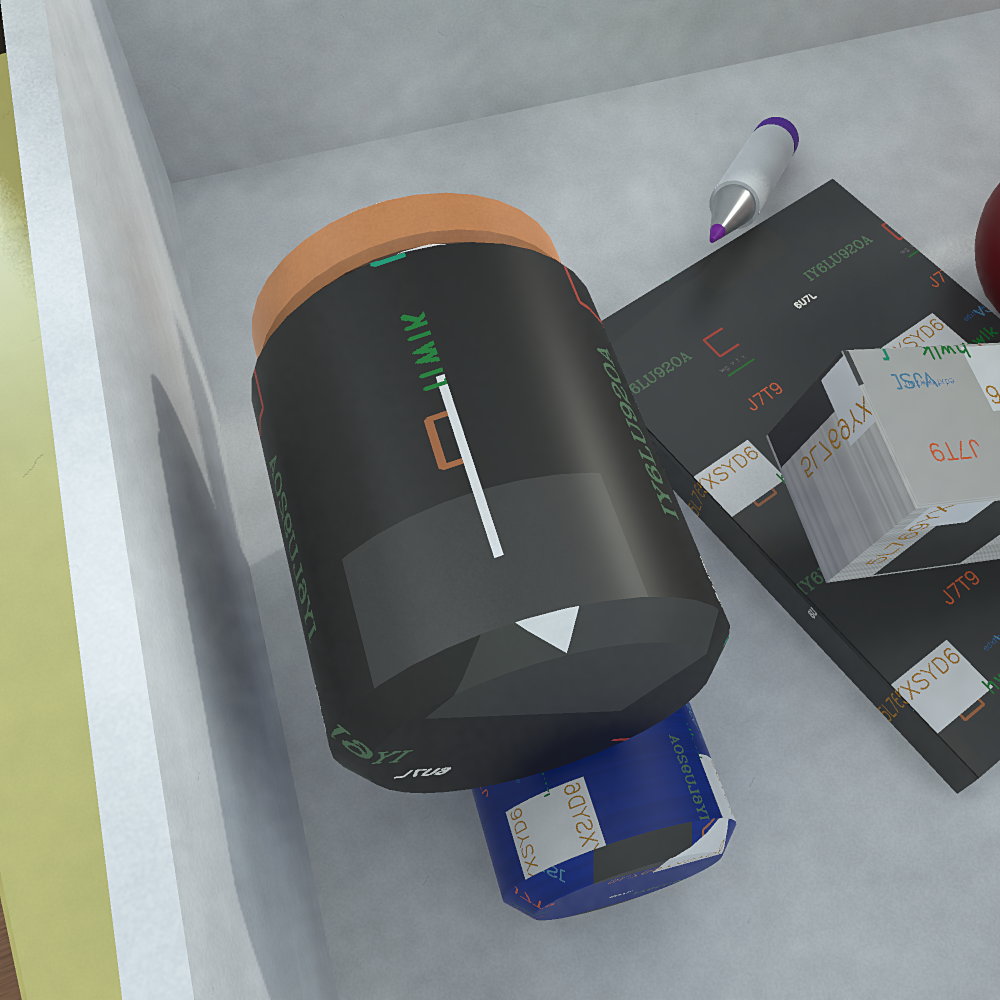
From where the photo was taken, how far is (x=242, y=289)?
408 millimetres

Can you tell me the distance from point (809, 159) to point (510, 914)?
0.302 meters

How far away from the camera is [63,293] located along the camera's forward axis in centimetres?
19.6

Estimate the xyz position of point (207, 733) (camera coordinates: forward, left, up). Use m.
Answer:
(0.202, 0.052, -0.042)

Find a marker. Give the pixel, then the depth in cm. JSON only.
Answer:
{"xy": [752, 176], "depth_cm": 38.6}

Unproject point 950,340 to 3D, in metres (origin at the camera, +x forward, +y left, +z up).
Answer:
(0.378, -0.151, 0.053)

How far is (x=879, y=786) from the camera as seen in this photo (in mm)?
322

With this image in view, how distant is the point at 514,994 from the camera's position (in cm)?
29.6

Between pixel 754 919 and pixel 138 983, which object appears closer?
pixel 138 983

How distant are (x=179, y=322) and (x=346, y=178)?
127 millimetres

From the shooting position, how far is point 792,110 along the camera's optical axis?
45.1 cm

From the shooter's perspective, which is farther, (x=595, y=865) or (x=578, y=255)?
(x=578, y=255)

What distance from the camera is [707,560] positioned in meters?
0.356

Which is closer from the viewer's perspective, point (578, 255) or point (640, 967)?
point (640, 967)

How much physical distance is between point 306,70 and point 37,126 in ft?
0.687

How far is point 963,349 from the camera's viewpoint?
0.291m

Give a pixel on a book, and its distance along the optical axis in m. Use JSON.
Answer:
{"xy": [717, 456], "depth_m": 0.356}

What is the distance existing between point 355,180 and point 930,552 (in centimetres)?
25.8

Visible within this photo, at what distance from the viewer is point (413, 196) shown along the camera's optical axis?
24.3 centimetres
